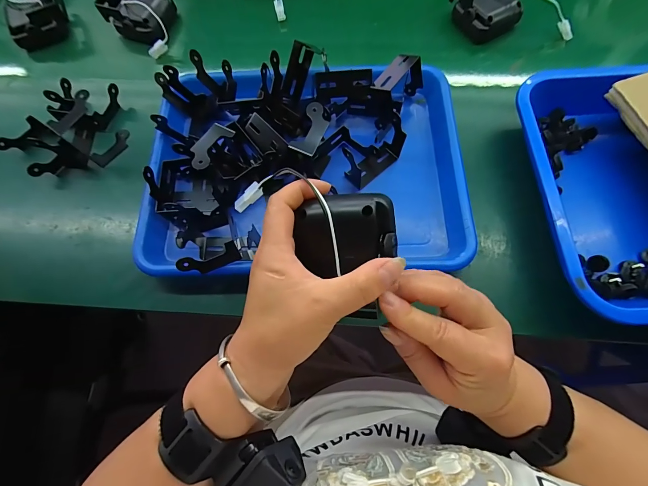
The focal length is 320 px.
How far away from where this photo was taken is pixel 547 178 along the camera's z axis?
11.86 inches

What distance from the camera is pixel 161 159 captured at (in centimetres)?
34.4

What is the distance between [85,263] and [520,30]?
2.013 ft

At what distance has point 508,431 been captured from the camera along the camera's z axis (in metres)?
0.24

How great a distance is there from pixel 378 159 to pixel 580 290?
0.22m

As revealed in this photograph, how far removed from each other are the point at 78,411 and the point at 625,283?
72.1 centimetres

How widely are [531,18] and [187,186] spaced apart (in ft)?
1.60

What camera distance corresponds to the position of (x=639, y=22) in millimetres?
672

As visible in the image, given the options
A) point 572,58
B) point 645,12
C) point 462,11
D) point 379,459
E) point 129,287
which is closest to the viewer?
point 379,459

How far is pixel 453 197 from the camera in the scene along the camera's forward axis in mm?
324

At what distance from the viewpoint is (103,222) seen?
350mm

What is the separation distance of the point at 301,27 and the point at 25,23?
0.36m

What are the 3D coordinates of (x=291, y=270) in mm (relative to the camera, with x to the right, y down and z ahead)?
(-20, 17, 196)

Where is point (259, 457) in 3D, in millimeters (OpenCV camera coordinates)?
(-38, 128, 192)

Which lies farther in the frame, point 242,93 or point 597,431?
point 242,93

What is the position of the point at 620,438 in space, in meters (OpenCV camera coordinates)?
(0.228, 0.150, 0.247)

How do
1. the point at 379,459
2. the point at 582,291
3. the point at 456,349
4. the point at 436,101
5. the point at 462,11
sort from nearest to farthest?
the point at 456,349, the point at 379,459, the point at 582,291, the point at 436,101, the point at 462,11

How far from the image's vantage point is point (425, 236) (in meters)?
0.33

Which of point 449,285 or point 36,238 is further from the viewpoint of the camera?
point 36,238

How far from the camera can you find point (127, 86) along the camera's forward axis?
1.543 feet

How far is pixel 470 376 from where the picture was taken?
0.645ft

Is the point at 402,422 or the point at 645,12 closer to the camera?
the point at 402,422

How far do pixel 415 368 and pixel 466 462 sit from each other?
74mm
